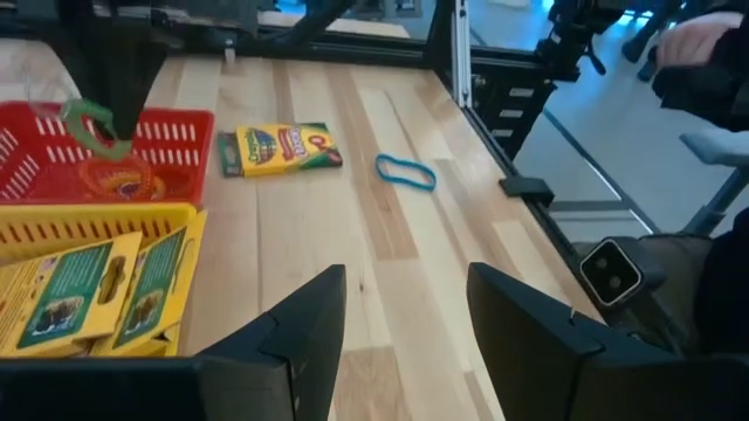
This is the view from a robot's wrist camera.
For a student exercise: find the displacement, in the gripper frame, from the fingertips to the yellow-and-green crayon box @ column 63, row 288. 18.8 cm left / 5.7 cm down / 8.8 cm forward
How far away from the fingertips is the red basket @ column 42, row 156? 35.9 cm
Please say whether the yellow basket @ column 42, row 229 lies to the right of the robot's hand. Nope
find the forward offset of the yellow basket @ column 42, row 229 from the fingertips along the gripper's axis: 11.9 cm
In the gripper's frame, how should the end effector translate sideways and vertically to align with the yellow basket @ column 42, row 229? 21.9 cm left / 3.4 cm down
